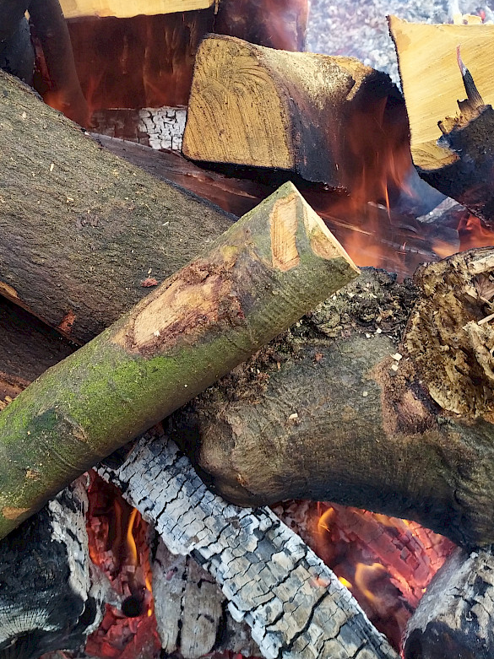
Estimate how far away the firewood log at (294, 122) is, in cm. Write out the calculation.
Edges: (188, 98), (409, 138)
True size: about 19.6 cm
Size in pixels = sqrt((409 - 188)^2 + (138 - 98)^2) = 225 px
Focal length: about 740 px
Depth = focal length * true size / size in pixels = 740 * 19.6 / 225 = 64.5 cm
